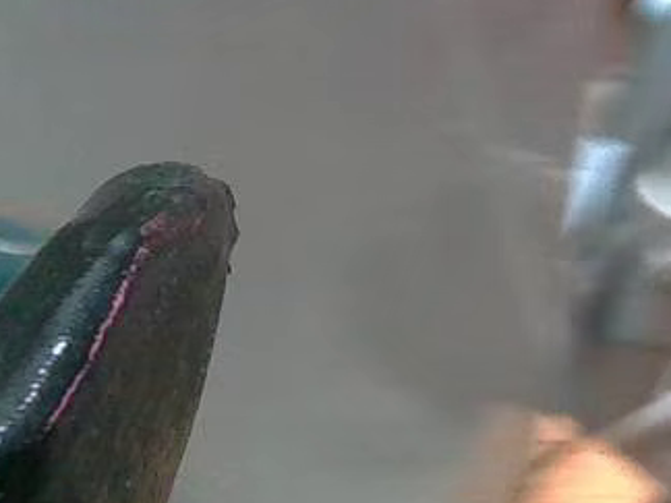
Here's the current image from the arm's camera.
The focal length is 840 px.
Compute the depth of pixel [135, 410] in camera coordinates. Tell me briefly. Approximately 8cm.
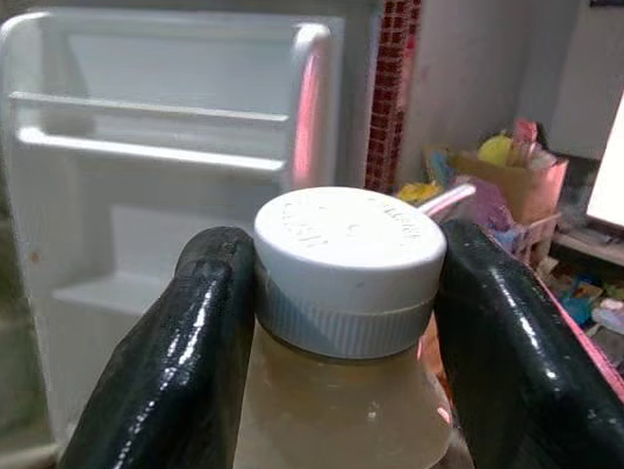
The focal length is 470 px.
Compute the depth of pixel [257, 222] in camera coordinates. Tell me briefly. Approximately 9cm.
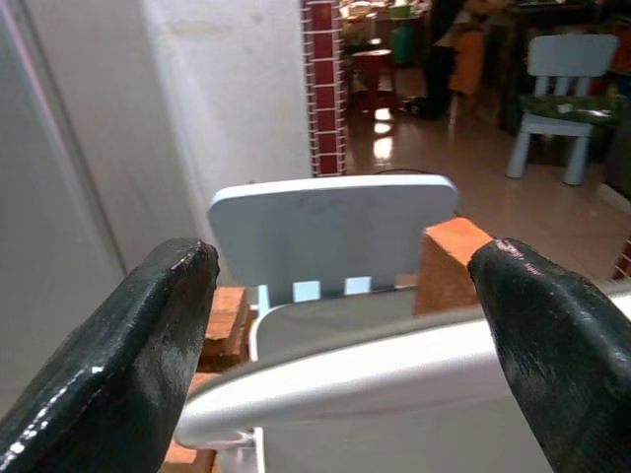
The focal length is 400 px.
Compute the depth of pixel [212, 201] in camera coordinates. Tell me briefly. Approximately 55cm.
